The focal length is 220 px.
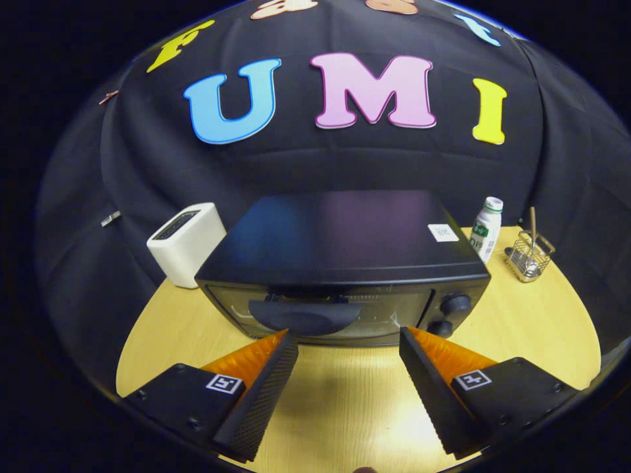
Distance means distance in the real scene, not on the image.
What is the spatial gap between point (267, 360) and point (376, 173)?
2.085 feet

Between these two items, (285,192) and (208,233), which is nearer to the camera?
(208,233)

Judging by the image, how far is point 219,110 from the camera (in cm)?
49.8

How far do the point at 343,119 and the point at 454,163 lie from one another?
1.298ft

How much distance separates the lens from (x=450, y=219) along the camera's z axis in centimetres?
24.9

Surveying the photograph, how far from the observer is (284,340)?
0.125 m

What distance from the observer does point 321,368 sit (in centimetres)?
26.5

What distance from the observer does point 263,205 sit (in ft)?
1.159

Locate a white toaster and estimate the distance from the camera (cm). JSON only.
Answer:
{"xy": [186, 243], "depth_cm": 41.6}

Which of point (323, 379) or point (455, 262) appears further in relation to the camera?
point (323, 379)

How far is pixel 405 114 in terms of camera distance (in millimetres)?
496

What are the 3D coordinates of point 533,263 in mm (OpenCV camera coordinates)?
(494, 67, 298)

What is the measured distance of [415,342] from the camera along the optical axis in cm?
10.4

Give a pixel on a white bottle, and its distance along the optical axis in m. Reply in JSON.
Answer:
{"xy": [487, 227], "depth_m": 0.312}

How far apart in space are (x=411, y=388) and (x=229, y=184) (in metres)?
0.745

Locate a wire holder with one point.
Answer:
(530, 256)

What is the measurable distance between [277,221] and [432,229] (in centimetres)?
20.4

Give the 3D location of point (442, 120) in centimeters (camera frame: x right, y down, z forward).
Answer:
(37.0, -42.4, 48.7)

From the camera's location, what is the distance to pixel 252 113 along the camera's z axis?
51.4 centimetres

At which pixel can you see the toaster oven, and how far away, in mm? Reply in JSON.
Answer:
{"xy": [344, 263], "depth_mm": 203}

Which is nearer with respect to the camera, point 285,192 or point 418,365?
point 418,365

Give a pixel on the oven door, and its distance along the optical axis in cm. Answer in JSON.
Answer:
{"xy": [317, 311], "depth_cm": 17.2}
